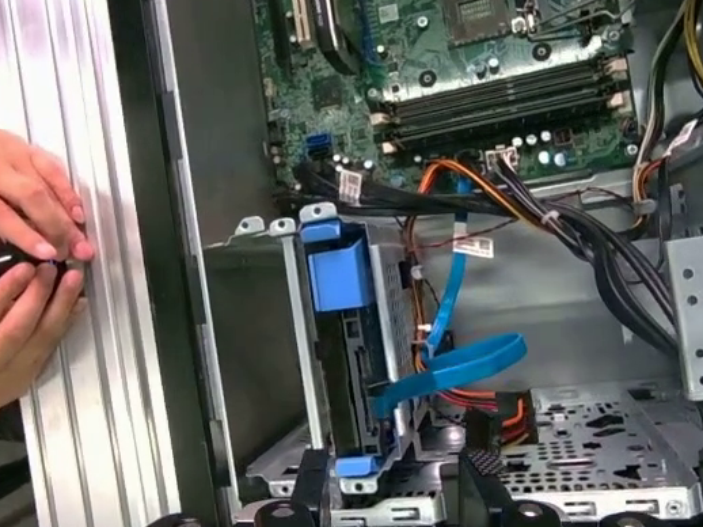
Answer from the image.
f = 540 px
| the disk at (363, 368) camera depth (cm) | 24.3 |
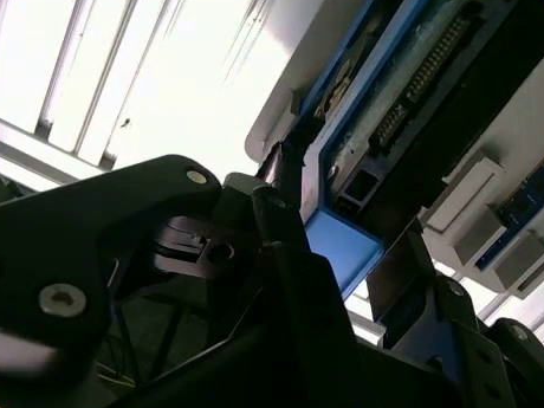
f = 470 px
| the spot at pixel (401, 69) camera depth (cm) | 12.0 |
